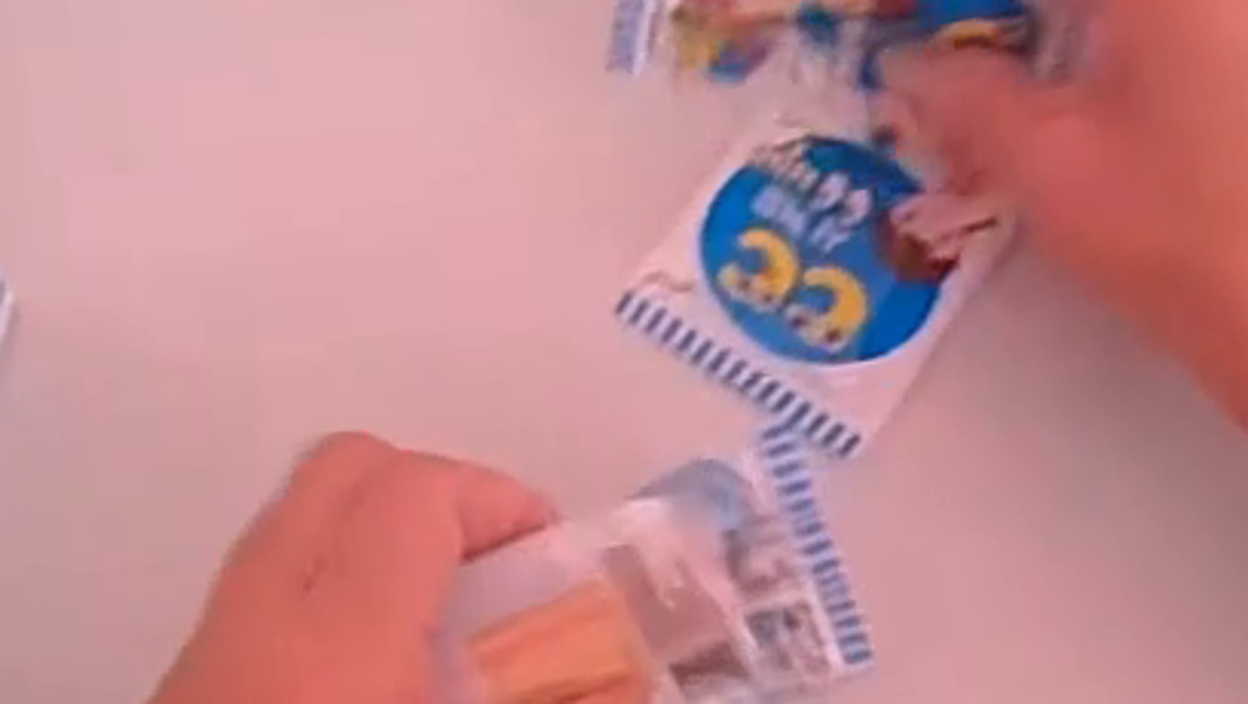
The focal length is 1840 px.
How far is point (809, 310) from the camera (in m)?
0.41
